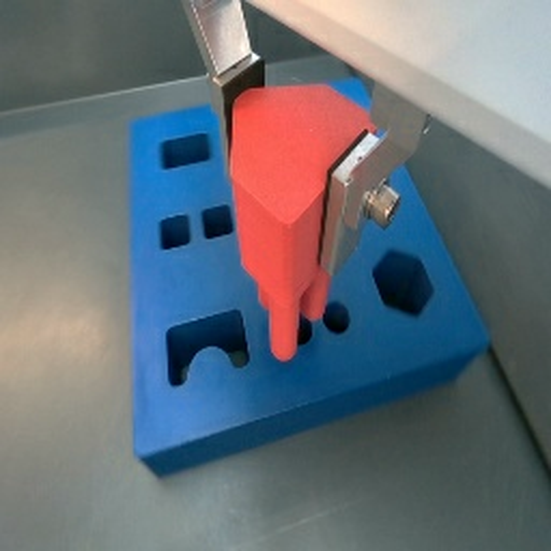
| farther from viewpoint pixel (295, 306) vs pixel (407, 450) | pixel (407, 450) |
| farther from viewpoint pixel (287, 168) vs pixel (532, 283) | pixel (532, 283) |
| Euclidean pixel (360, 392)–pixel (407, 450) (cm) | 6 |
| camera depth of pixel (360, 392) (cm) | 21 |
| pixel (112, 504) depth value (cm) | 22 |
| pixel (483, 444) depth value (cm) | 24 |
